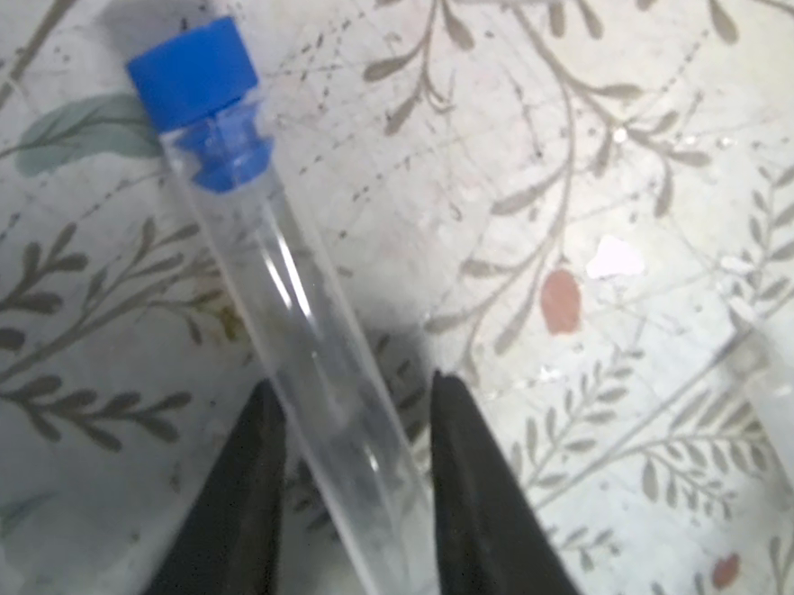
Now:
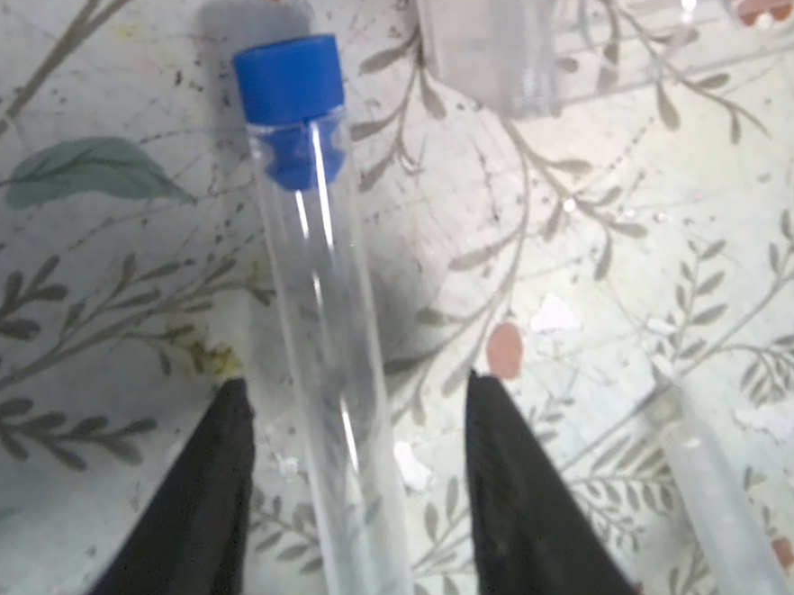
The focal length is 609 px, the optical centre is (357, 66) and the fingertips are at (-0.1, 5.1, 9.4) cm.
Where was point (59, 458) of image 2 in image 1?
[93, 438]
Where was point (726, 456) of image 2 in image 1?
out of view
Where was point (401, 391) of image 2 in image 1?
[450, 350]
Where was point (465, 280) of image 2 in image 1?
[511, 225]
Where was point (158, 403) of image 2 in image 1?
[191, 375]
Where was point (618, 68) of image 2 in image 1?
out of view
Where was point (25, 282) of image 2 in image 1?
[43, 253]
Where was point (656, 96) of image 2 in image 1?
[708, 7]
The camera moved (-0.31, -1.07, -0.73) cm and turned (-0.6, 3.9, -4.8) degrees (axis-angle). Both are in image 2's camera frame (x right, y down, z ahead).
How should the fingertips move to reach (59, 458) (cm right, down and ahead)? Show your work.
Same point in image 1: (93, 438)
Lens distortion: small
With the camera's turn undone = (93, 438) rotated by (0.6, -3.9, 4.8) degrees = (13, 416)
Disparity in x = 13 - 59 = -46 px
Pixels from centre = 13 - 357 = -344 px
Depth = (focal length * move right - pixels from centre * move ahead) / disparity = (609 * (-0.31) - (-344) * (-0.73)) / (-46) = (-188.79 - 251.12) / (-46) = -439.91 / (-46) = 9.6 cm
Right of the camera ~ -4.7 cm
Down from the camera ~ 5.8 cm
Offset = (right, down, depth) - fingertips = (-4.7, 5.8, 9.6) - (-0.1, 5.1, 9.4) = (-4.6, 0.7, 0.2) cm
Would the fingertips close on that exact spot? maybe
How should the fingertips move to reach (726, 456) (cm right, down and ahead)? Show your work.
Same point in image 1: out of view, so can't triangulate
Depth ~ 11.4 cm
Right of the camera ~ 6.9 cm
Down from the camera ~ 6.9 cm
Offset = (right, down, depth) - fingertips = (6.9, 6.9, 11.4) - (-0.1, 5.1, 9.4) = (7.0, 1.8, 2.0) cm
Would the fingertips close on that exact spot? no
